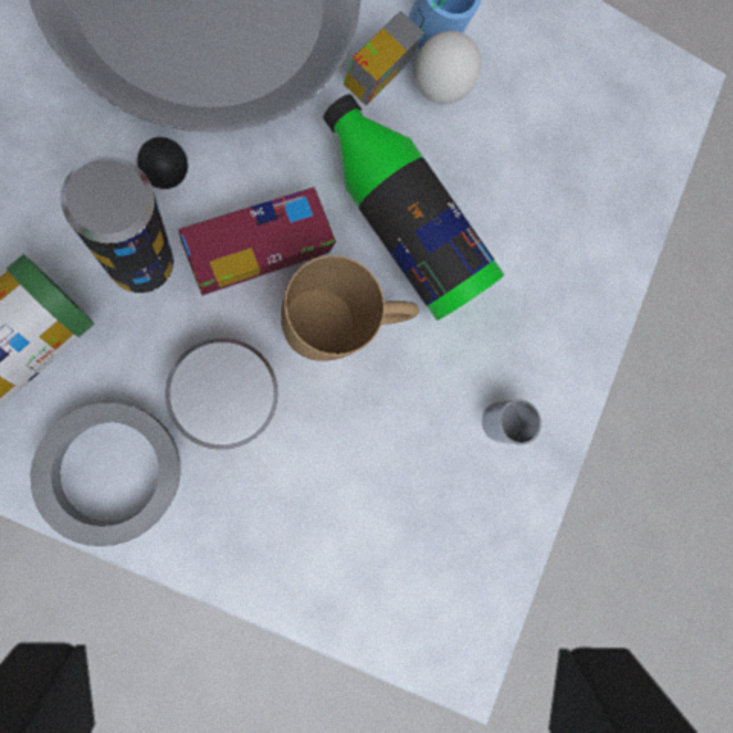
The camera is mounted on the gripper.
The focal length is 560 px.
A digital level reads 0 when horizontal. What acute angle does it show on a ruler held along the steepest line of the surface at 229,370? ~0 deg
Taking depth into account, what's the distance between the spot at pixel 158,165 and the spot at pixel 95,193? ~11.9 centimetres
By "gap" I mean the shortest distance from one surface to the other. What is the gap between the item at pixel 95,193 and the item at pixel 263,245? ~1.0 centimetres
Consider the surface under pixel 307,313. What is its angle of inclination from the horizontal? ~0 deg
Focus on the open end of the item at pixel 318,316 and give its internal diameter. ~7.0 centimetres
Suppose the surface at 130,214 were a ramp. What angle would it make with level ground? ~1 deg
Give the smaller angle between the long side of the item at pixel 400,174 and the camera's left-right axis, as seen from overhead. ~54 deg
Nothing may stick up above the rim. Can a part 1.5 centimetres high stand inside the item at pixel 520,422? yes
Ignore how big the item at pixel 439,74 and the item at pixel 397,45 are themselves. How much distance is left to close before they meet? ~0.5 centimetres
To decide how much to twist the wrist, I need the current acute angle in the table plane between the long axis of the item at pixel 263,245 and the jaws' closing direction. ~22 deg
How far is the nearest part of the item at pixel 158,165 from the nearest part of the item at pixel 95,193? ~3.2 centimetres
